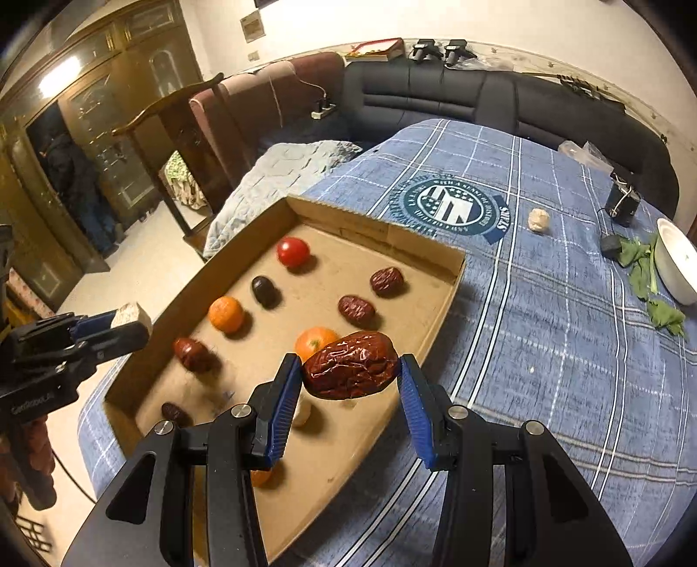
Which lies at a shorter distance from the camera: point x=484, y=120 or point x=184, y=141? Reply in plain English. Point x=184, y=141, I think.
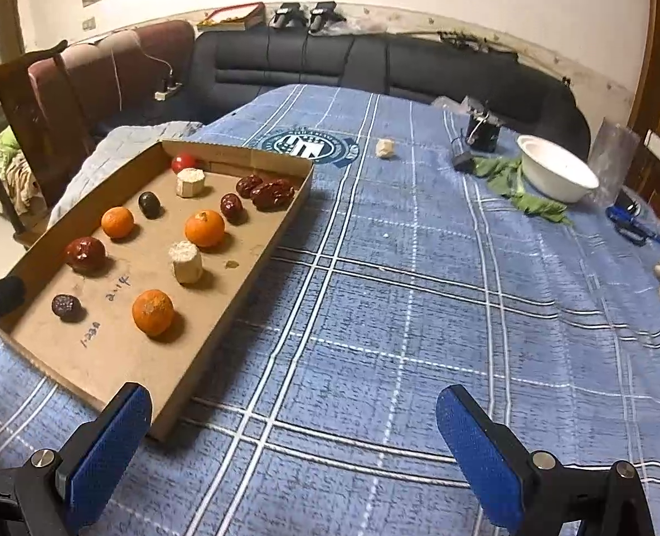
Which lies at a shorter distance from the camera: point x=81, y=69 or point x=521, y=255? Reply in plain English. Point x=521, y=255, I think.
